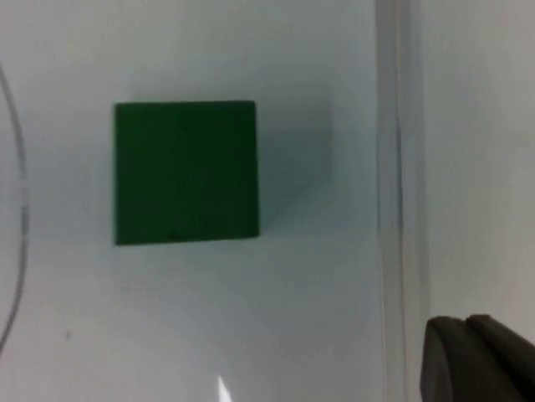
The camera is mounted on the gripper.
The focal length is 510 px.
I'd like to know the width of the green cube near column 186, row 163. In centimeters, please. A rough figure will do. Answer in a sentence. The breadth of the green cube near column 186, row 163 is about 5 cm.
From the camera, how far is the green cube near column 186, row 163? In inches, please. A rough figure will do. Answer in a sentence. The camera is separated from the green cube near column 186, row 163 by 7 in.
